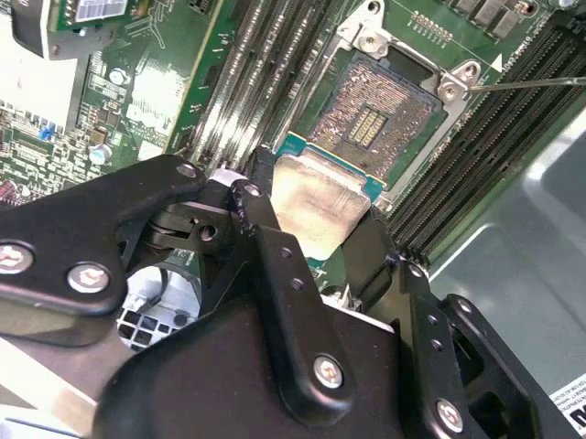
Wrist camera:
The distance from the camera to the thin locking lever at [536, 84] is 0.16 metres.
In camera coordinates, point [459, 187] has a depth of 0.20 metres.
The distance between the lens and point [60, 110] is 0.18 metres.
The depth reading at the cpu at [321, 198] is 0.14 metres.
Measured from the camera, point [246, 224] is 0.10 metres away.
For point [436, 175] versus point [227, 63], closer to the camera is point [227, 63].
